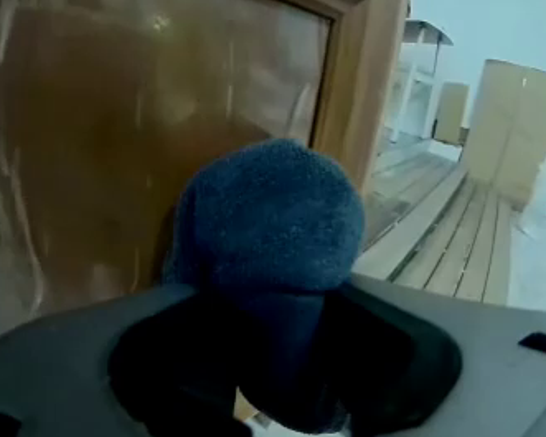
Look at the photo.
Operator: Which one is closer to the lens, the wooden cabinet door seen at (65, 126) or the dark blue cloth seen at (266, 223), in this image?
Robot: The wooden cabinet door is nearer the lens.
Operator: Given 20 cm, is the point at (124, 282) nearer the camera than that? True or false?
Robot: true
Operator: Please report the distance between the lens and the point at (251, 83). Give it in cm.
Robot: Estimated at 7.6 cm.
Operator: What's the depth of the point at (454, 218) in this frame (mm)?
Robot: 1039 mm.
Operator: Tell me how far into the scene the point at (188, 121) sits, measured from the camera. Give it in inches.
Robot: The camera is 2.8 in from the point at (188, 121).
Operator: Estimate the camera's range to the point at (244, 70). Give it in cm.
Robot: Maybe 7.2 cm.
